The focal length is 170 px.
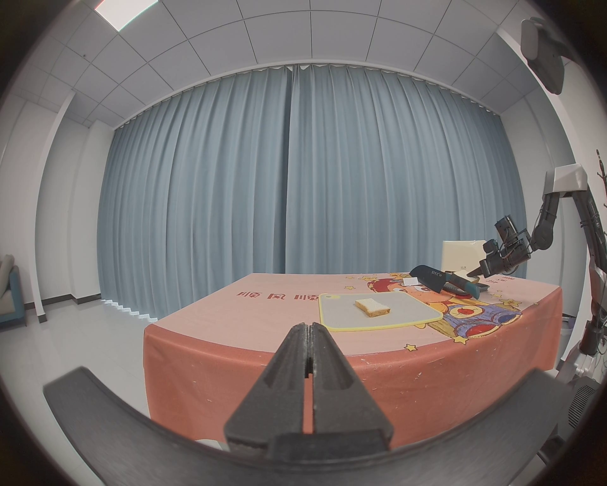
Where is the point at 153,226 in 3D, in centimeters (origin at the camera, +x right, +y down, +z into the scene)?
(-153.7, -15.9, 133.3)

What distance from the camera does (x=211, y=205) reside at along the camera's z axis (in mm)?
1290

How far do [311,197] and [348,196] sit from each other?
0.29 metres

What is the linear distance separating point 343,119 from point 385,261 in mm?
1292

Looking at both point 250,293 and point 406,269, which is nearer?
point 250,293

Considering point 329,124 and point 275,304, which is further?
point 329,124

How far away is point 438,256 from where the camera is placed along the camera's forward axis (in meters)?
1.21

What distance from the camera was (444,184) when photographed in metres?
1.18

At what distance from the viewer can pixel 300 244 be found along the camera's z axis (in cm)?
126.7

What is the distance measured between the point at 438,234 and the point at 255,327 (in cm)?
160.0

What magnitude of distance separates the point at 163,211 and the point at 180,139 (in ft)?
2.65

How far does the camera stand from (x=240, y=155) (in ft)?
4.28

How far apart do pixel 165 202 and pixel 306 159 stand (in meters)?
1.42

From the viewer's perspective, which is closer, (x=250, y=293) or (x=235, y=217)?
(x=250, y=293)

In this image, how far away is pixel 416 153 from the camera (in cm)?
119.6

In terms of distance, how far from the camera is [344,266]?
1.24m

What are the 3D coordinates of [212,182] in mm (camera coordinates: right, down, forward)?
(-790, -525, 1296)

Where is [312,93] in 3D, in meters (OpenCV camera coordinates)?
(0.091, -1.414, 1.250)

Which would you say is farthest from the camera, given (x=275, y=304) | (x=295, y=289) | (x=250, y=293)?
(x=295, y=289)

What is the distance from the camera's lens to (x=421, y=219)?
1224 millimetres

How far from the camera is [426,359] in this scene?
0.526 feet

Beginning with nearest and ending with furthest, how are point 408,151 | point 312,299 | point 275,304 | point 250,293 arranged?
point 275,304 → point 312,299 → point 250,293 → point 408,151

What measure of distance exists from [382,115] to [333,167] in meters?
0.77
